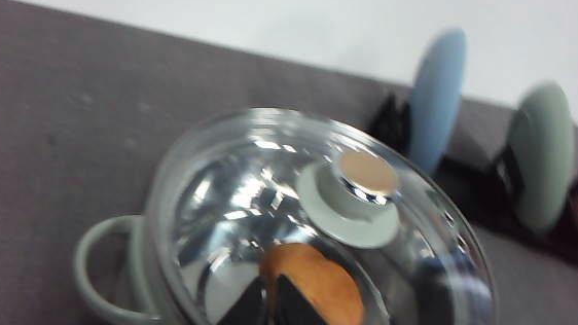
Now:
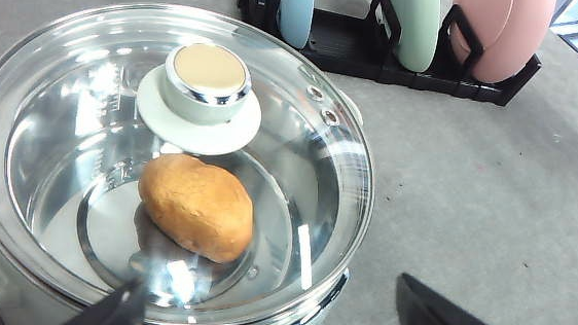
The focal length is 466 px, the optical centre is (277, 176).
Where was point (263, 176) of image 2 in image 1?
[369, 288]
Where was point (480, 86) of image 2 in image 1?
out of view
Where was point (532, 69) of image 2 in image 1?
out of view
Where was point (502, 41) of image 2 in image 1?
out of view
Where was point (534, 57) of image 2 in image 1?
out of view
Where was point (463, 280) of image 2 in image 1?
out of view
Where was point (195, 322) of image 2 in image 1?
out of view
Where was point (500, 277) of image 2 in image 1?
out of view
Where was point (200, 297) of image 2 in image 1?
out of view
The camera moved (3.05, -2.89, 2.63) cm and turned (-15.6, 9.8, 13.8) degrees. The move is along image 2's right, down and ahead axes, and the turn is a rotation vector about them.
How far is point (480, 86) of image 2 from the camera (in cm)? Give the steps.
Match in image 1: out of view, so can't triangulate
Depth by eye ≈ 68.1 cm
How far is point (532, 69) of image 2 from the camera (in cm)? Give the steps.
Match in image 1: out of view, so can't triangulate
Depth by eye ≈ 66.1 cm
